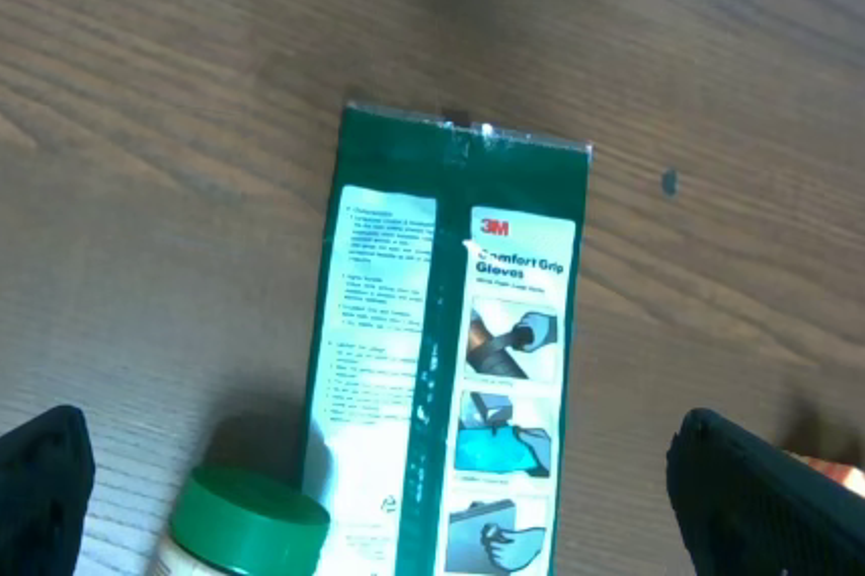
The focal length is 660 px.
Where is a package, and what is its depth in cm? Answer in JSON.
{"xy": [458, 199], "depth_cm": 35.2}
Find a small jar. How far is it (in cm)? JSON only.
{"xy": [246, 526], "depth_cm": 25.4}
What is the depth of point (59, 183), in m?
0.322
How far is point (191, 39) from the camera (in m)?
0.345
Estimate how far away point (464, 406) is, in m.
0.334
